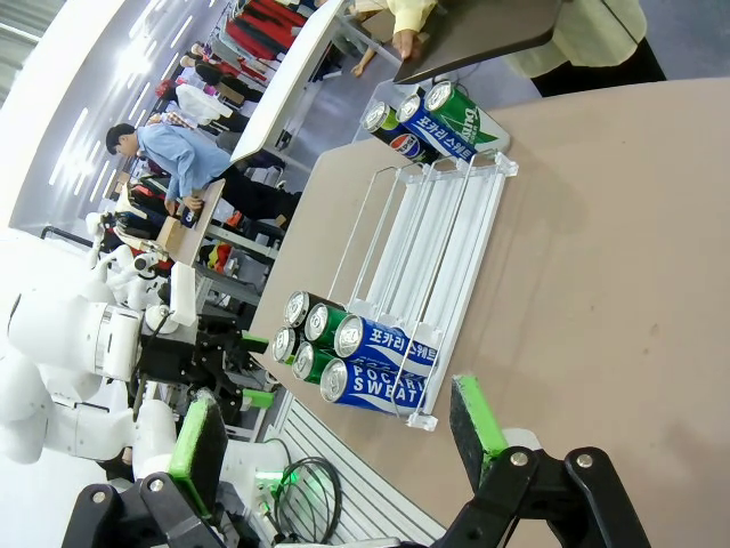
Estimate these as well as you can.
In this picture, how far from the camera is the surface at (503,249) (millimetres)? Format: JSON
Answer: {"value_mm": 519}
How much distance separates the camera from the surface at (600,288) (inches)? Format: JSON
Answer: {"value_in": 15.5}
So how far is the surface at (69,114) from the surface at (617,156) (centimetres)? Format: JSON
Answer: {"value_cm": 477.2}
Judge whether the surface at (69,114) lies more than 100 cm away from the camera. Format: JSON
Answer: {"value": true}
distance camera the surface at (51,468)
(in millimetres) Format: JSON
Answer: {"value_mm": 1823}
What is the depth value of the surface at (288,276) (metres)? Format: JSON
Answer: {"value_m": 1.021}
